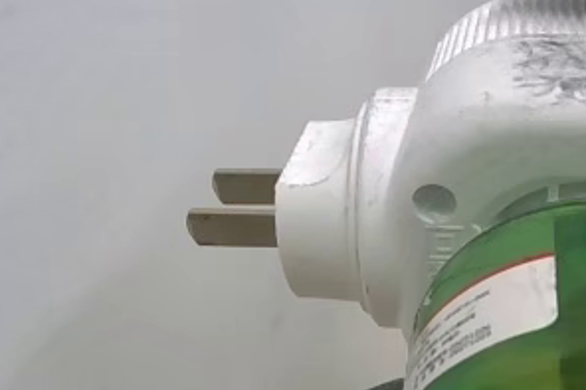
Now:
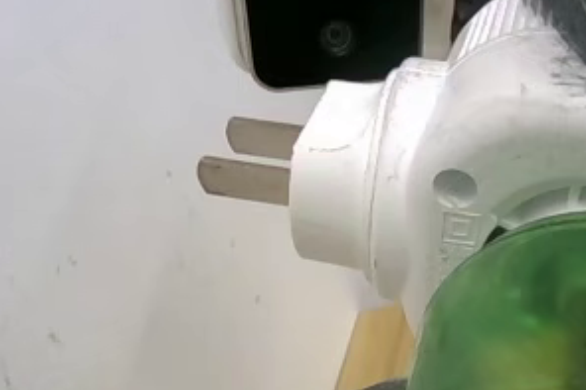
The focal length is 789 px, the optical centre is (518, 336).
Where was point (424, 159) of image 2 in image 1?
moved
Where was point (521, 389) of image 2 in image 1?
moved
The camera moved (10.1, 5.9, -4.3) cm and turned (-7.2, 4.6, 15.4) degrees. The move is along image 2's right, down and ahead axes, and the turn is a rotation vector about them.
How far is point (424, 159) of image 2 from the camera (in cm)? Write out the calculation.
In image 1: it moved, so can't triangulate
Depth: about 9.4 cm
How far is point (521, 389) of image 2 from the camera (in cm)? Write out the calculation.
In image 1: it moved, so can't triangulate
Depth: about 7.2 cm
